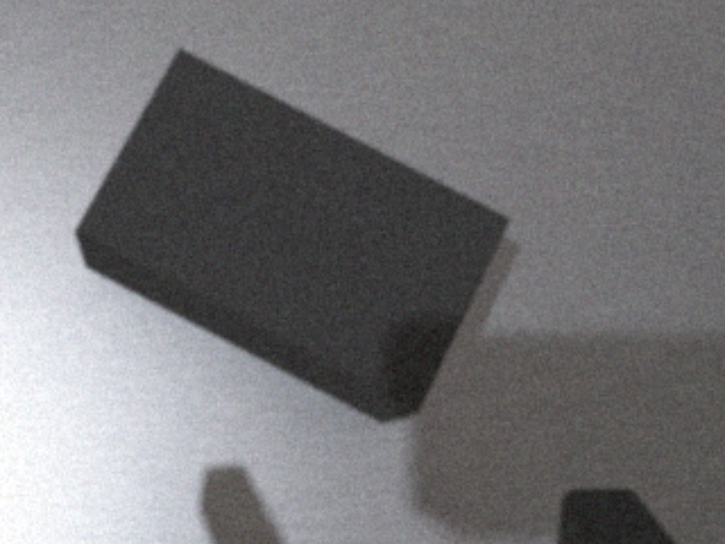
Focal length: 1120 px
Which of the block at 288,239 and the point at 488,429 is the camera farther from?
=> Out of the block at 288,239 and the point at 488,429, the one further from the camera is the point at 488,429.
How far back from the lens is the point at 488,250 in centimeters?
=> Along the camera's viewing axis, the point at 488,250 is 20.1 centimetres out.
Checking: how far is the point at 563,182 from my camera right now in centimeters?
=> From the lens, the point at 563,182 is about 24.2 centimetres away.
